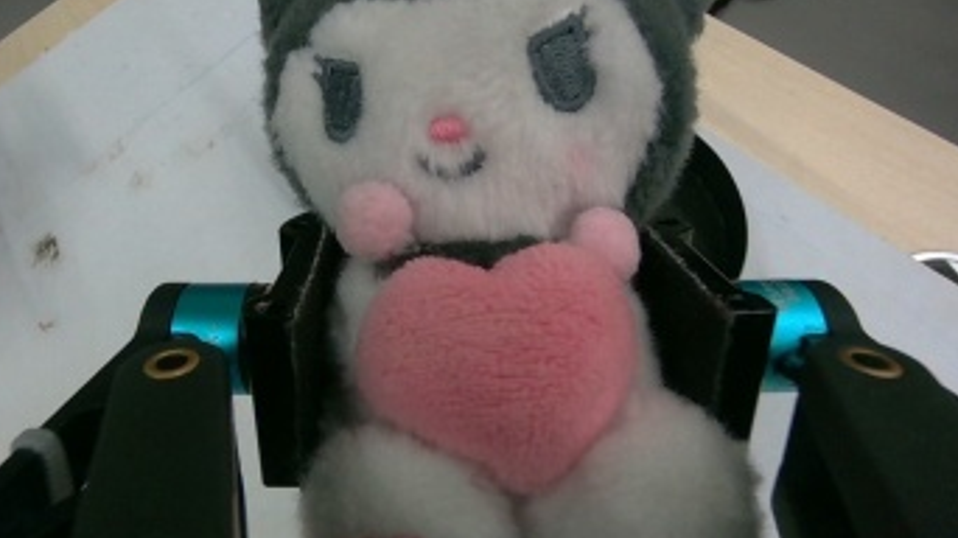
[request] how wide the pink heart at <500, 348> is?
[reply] 3.0 cm
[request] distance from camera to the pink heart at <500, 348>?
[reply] 6.7 cm
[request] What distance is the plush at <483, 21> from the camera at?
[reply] 7.5 cm
